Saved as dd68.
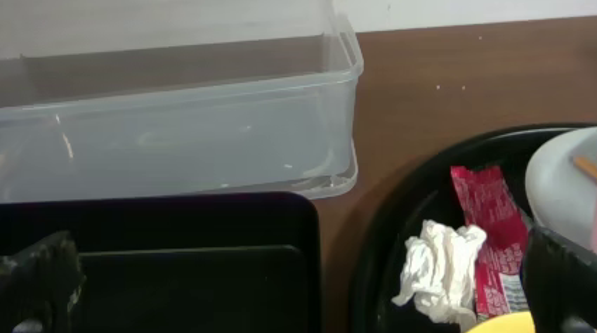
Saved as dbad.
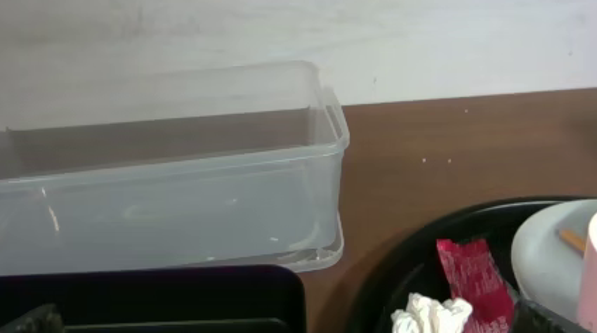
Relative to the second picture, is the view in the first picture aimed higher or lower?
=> lower
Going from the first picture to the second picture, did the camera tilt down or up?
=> up
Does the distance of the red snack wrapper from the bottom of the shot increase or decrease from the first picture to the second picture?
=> decrease
